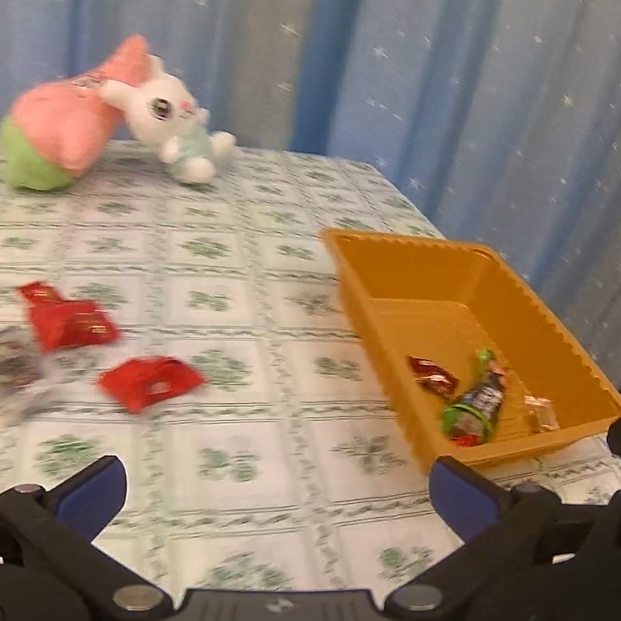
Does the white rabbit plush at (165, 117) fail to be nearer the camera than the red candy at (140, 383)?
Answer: Yes
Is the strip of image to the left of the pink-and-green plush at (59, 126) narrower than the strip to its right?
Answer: Yes
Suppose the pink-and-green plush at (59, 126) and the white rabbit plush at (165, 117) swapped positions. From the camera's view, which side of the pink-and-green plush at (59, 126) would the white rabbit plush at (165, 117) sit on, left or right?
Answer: Left
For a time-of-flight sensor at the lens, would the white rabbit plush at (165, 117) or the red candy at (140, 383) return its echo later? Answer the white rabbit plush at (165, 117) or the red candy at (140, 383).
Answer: The white rabbit plush
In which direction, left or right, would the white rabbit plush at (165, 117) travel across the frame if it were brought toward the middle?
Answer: Right
